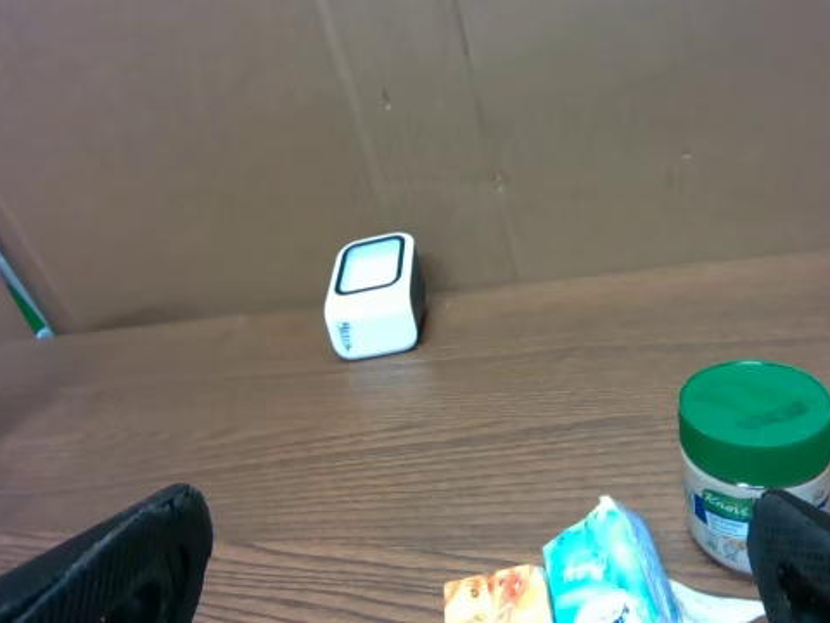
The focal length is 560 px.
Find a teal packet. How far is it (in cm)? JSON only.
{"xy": [604, 571], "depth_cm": 24.0}
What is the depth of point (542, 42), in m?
0.53
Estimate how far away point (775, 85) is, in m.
0.49
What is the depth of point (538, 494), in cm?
34.4
